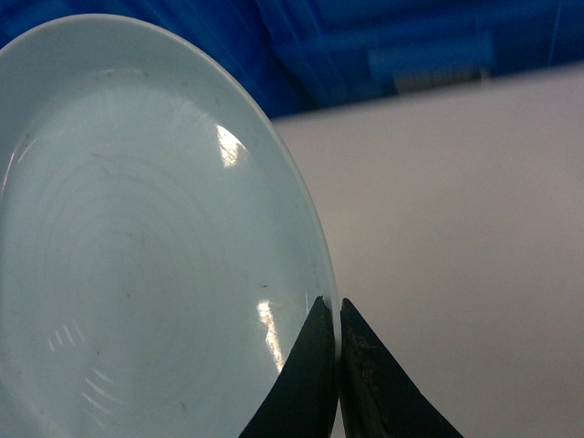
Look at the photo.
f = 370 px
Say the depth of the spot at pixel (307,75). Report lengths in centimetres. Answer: ~42.8 cm
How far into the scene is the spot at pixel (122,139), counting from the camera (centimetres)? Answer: ~12.8 cm
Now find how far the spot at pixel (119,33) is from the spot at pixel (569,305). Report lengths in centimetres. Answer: ~24.9 cm
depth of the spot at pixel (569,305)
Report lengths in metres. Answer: ~0.203 m
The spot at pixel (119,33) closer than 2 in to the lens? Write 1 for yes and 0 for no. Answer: 0
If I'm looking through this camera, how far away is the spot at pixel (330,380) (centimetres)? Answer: ~7.4 cm
